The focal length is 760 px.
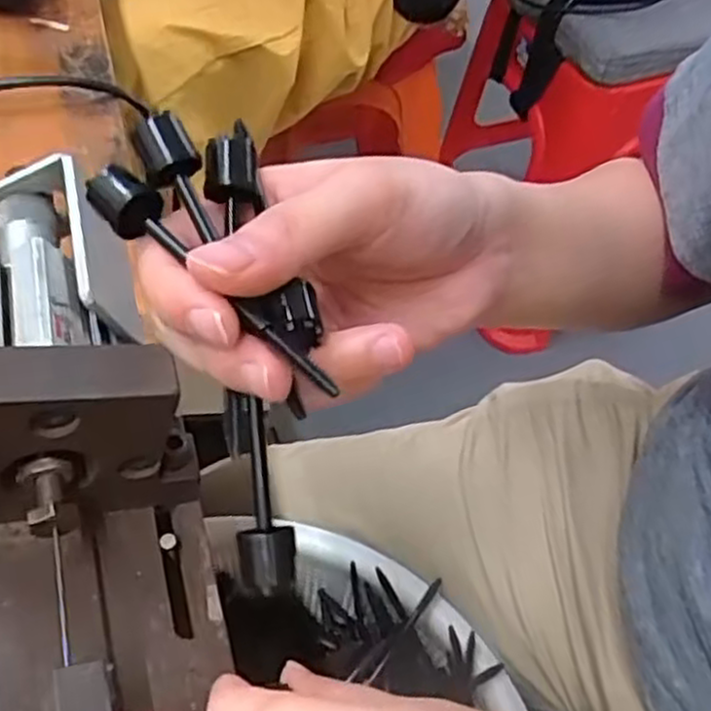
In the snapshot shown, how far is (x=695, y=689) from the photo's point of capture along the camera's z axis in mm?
339

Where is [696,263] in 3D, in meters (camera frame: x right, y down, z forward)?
(0.146, -0.039, 0.325)

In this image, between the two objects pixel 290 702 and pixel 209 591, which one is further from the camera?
pixel 209 591

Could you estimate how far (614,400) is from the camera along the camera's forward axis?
0.471m

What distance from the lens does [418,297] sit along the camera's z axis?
0.796ft

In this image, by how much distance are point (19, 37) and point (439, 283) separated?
1.241 feet

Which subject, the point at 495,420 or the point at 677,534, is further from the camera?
the point at 495,420

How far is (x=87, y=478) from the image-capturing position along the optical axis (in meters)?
0.248

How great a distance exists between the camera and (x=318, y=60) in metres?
0.778

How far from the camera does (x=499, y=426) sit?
476 millimetres

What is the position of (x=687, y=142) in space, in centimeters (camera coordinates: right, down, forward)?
(13.9, -8.9, 32.0)

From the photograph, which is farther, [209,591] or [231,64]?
[231,64]

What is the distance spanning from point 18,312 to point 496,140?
1.306m

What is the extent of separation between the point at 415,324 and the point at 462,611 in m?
0.272

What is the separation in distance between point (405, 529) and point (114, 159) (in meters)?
0.275

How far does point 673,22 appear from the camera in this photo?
3.035 feet

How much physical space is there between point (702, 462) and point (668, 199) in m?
0.131

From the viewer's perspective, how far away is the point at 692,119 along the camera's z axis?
316 millimetres

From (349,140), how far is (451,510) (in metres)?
1.066

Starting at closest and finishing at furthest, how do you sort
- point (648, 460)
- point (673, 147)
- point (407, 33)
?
point (673, 147) → point (648, 460) → point (407, 33)

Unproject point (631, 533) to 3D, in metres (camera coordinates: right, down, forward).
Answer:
(0.145, 0.093, 0.399)

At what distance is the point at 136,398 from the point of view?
222 millimetres

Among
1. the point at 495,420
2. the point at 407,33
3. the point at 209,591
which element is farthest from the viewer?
the point at 407,33
